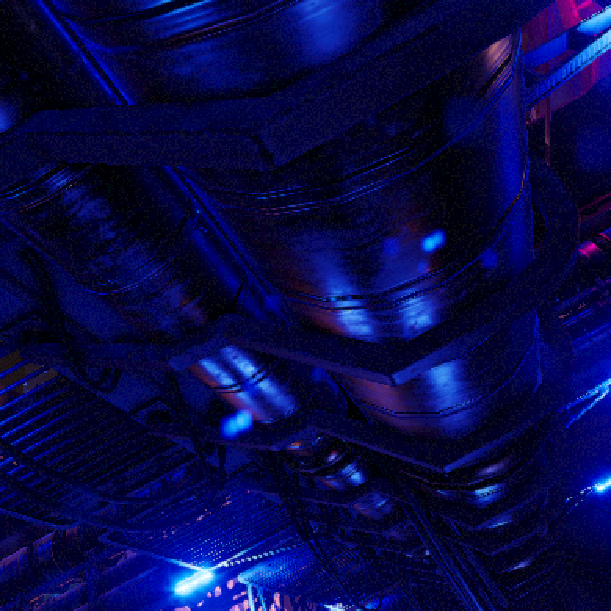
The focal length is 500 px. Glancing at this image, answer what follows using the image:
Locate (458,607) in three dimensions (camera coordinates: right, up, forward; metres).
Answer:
(4.98, -9.79, 15.58)

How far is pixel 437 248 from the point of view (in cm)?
225

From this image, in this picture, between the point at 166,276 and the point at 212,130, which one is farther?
the point at 166,276

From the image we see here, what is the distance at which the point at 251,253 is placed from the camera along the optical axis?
8.43 ft

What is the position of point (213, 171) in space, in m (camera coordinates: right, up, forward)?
(-0.36, 0.53, 2.06)

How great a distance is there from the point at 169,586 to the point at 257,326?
14258 mm

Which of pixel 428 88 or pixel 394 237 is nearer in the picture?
pixel 428 88

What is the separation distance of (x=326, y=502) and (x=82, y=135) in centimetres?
510

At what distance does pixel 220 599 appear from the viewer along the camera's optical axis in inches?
605

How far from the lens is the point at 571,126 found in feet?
43.9

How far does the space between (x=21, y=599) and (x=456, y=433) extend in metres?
17.5

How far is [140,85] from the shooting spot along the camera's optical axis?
72.1 inches

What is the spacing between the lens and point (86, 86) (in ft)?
8.10

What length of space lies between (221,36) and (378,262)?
1.10 meters

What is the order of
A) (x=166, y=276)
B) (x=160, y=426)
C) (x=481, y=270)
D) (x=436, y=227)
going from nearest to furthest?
1. (x=436, y=227)
2. (x=481, y=270)
3. (x=166, y=276)
4. (x=160, y=426)

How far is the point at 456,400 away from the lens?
3365 millimetres

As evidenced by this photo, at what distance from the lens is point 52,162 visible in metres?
2.41

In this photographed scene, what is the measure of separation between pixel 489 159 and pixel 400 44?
85 cm

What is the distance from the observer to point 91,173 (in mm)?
2531

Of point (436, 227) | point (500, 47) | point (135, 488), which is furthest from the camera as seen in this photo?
point (135, 488)

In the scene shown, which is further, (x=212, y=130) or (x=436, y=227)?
(x=436, y=227)

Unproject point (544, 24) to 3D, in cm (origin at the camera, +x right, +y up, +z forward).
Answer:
(1442, 1685, 2941)

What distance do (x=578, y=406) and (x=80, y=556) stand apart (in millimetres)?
16335
